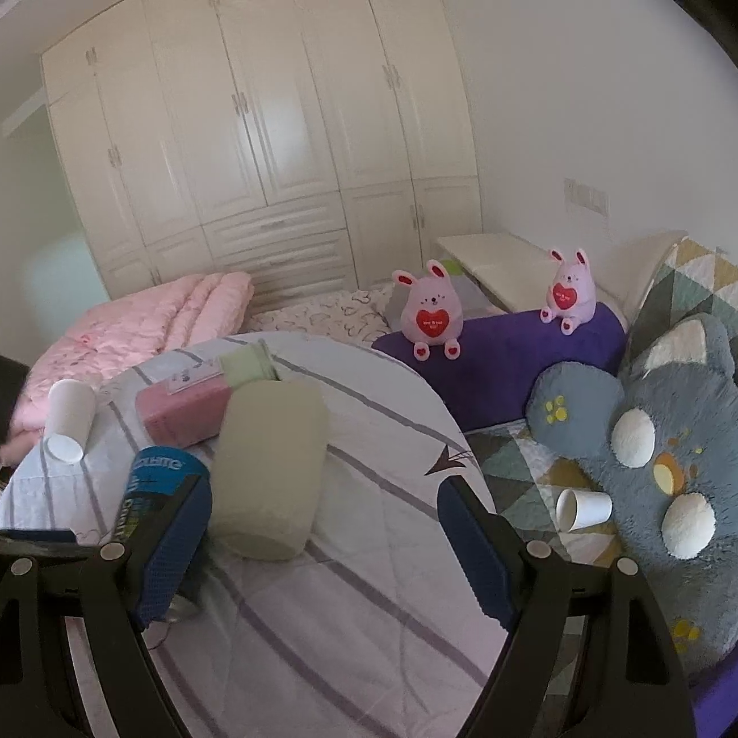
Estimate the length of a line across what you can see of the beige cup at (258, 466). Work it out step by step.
Real size ≈ 7.0 cm
Endpoints: (212, 461), (322, 474)
Apparent size = √((322 − 212)² + (474 − 461)²) = 111 px
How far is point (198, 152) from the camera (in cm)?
147.7
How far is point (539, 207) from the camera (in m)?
1.078
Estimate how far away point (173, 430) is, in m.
0.283
